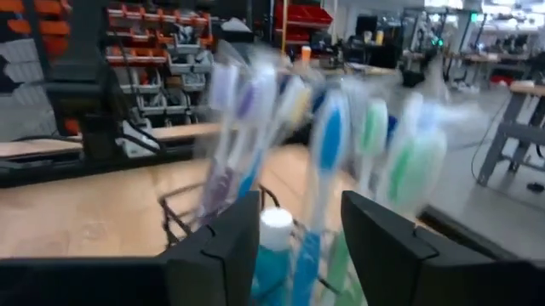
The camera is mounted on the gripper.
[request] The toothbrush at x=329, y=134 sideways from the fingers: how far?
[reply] right: 1.0 cm
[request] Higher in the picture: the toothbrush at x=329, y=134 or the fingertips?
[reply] the toothbrush at x=329, y=134
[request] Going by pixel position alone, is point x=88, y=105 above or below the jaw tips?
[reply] above
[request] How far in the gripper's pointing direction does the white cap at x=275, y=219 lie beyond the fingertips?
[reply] 6.0 cm
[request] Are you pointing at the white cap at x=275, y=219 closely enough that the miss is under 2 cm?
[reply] no
